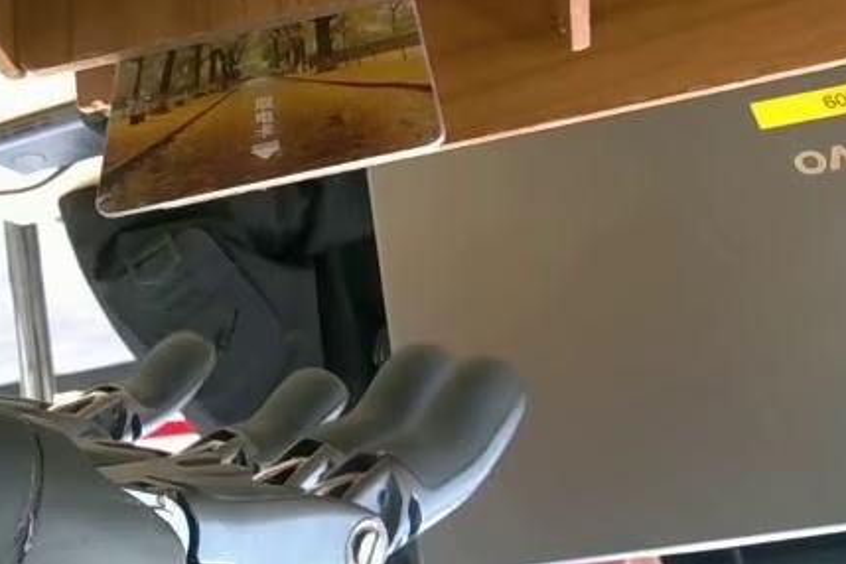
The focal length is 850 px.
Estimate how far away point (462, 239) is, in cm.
31.2
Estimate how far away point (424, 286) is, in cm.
30.6
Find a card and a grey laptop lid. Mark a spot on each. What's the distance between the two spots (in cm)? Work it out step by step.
Card: pixel (263, 107), depth ≈ 13.6 cm
Grey laptop lid: pixel (815, 310), depth ≈ 27.0 cm
Offset in the image plane ≈ 17.4 cm
Depth offset = 27.0 − 13.6 = 13.4 cm
Total distance = √(offset in the image plane² + depth offset²) = √(17.4² + 13.4²) = 22.0 cm
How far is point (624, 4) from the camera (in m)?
0.16
